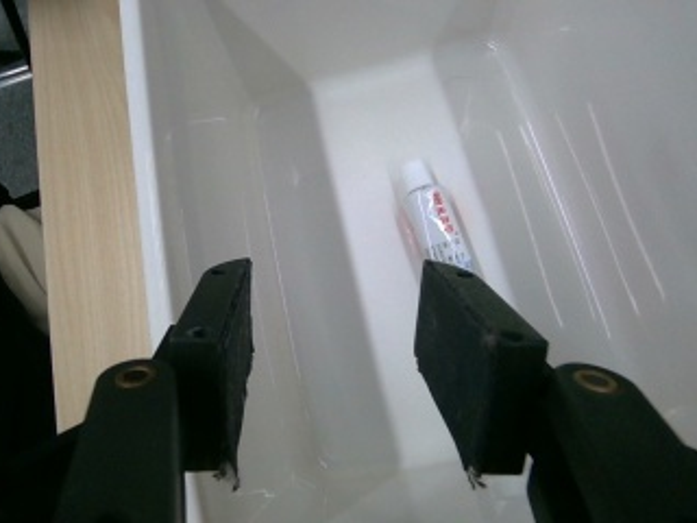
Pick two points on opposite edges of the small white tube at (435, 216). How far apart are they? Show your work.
True size ≈ 2.1 cm
Endpoints: (412, 226), (451, 211)
Size in pixels = √((451 - 412)² + (226 - 211)²) = 42 px
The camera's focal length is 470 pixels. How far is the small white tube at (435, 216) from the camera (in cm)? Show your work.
Distance = focal length · true size / size in pixels = 470 · 2.1 / 42 = 23.5 cm
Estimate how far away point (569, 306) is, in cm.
22.7
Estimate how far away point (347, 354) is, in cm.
24.2
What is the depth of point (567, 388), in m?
0.066
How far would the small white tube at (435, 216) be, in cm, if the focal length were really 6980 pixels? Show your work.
Distance = focal length · true size / size in pixels = 6980 · 2.1 / 42 = 349.0 cm
